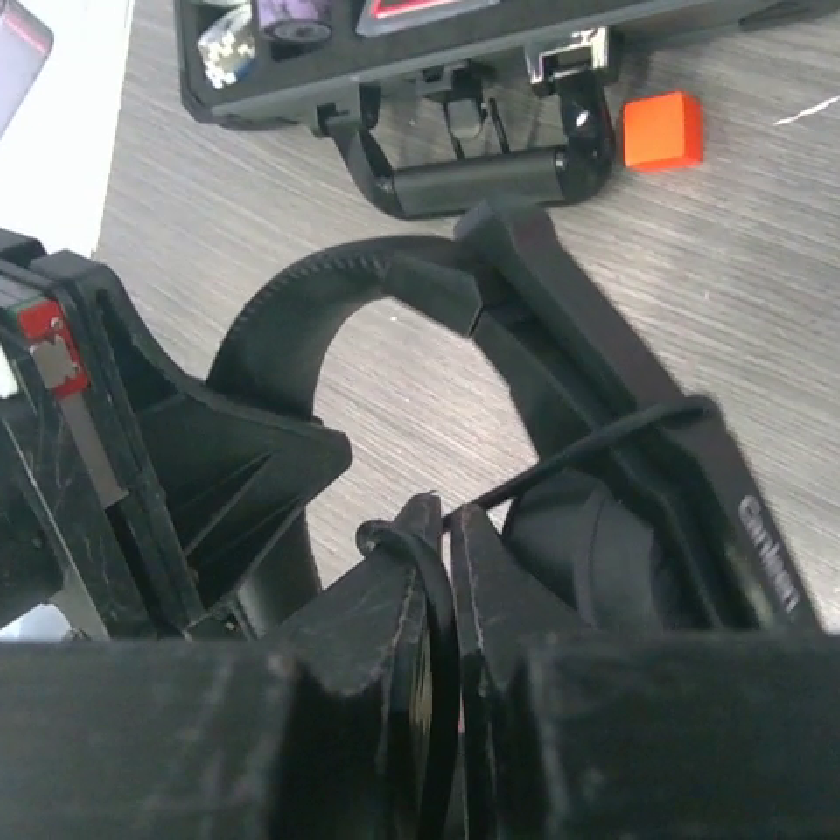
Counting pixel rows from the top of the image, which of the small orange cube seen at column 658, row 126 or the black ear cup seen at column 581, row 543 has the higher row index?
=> The black ear cup.
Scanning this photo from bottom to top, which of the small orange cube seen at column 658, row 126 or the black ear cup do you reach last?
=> The small orange cube.
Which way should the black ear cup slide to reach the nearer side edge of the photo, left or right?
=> Right.
